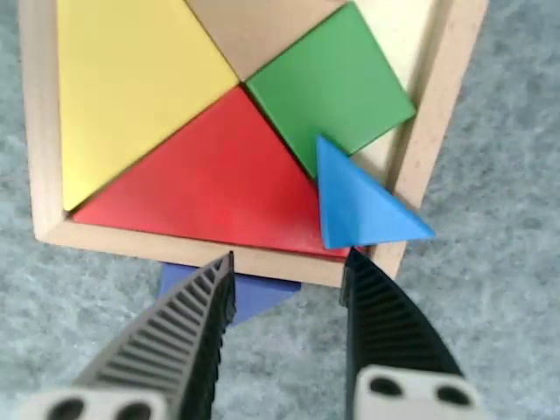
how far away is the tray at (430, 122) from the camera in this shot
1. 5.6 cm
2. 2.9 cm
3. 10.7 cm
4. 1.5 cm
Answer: 3
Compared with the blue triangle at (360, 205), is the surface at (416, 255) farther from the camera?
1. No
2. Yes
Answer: 2
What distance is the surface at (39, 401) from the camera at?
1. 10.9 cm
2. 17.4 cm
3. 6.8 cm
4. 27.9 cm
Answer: 3
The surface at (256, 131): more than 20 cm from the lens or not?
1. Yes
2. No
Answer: 2
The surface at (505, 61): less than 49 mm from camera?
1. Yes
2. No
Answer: 2
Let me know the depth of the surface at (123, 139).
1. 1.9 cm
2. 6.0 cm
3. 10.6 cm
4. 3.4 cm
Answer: 3
